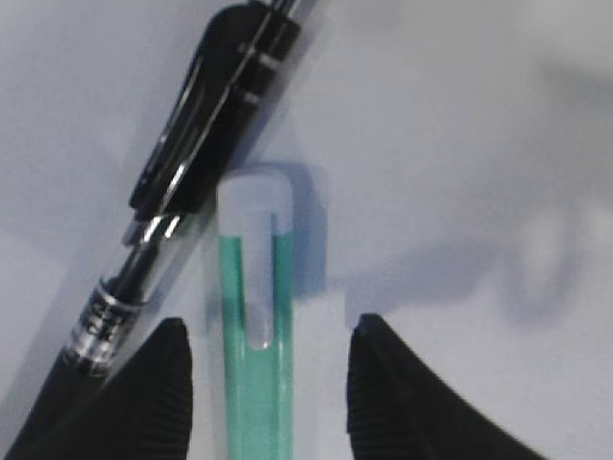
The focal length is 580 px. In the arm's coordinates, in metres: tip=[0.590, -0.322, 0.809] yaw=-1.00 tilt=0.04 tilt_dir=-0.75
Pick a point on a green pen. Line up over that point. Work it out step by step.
Green pen: pixel (257, 342)
Spot straight below the gripper: (266, 329)
Error right in the image ≈ -0.002 m
Error up in the image ≈ -0.002 m
Image right, in the arm's axes = (cos(yaw), sin(yaw)) = (cos(-1.00), sin(-1.00)) = (0.540, -0.841)
Image up, in the arm's axes = (-sin(yaw), cos(yaw)) = (0.841, 0.540)
Move = error right × image right + error up × image up = -0.002 × (0.540, -0.841) + (-0.002) × (0.841, 0.540) = (-0.003, 0.001) m
Target = tip + move = (0.590, -0.322) + (-0.003, 0.001) = (0.587, -0.321) m
Length of the move = √((-0.003)² + 0.001²) = 0.003 m
Lined up before the move (within 0.02 m)? 0.003 < 0.02, so yes
